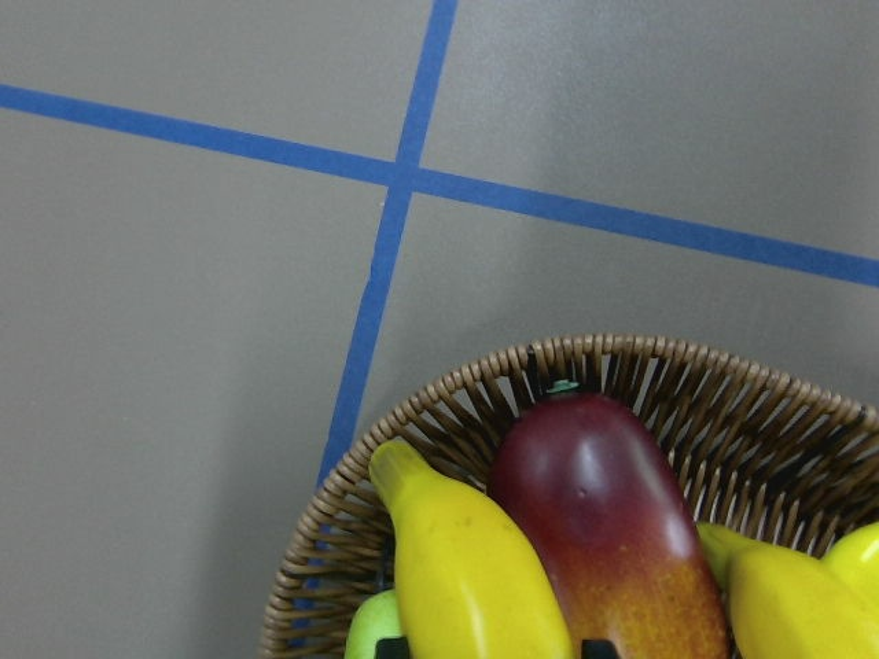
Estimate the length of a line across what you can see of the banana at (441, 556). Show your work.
Real span ≈ 3.4 cm
Edge pixels: (394, 567), (526, 539)
Span in pixels = sqrt((526 - 394)^2 + (567 - 539)^2) = 135 px
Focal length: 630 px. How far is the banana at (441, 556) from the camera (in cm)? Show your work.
Depth = focal length * real span / span in pixels = 630 * 3.4 / 135 = 15.9 cm
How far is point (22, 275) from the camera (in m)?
0.271
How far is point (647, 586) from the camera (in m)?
0.178
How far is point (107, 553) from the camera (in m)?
0.260
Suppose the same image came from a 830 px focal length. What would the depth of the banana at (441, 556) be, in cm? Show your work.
Depth = focal length * real span / span in pixels = 830 * 3.4 / 135 = 20.9 cm
